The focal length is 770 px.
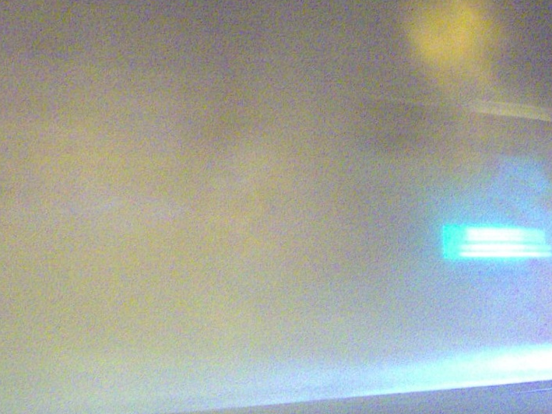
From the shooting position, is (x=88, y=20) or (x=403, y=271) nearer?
(x=88, y=20)

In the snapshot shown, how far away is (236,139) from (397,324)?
207 cm

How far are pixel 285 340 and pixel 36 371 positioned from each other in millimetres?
1811

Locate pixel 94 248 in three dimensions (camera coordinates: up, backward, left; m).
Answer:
(-0.30, -6.14, 1.28)

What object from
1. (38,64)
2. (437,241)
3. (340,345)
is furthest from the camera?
(437,241)

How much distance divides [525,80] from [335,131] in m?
2.05

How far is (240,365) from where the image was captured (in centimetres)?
626

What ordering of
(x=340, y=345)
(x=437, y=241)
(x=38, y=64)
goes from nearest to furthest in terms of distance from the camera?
(x=38, y=64) < (x=340, y=345) < (x=437, y=241)

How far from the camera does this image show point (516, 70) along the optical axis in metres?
7.19

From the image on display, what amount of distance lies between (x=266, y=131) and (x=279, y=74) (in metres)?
0.46

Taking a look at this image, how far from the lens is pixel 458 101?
7.05m

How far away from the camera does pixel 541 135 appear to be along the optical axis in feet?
24.0

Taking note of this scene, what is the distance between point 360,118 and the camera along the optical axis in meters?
6.79

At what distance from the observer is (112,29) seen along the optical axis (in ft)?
20.1

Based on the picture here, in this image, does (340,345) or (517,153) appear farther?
(517,153)

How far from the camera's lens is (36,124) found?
238 inches

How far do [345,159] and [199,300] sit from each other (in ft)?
5.51

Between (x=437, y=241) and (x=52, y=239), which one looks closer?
(x=52, y=239)

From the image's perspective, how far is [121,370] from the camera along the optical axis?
6.07 metres

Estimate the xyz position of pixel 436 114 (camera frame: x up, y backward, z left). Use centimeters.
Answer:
(83, -701, -147)

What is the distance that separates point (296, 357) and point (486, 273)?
2.03 metres

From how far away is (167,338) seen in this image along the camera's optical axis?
20.4 feet

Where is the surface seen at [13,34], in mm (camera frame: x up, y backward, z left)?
(1136, -5945, 1741)
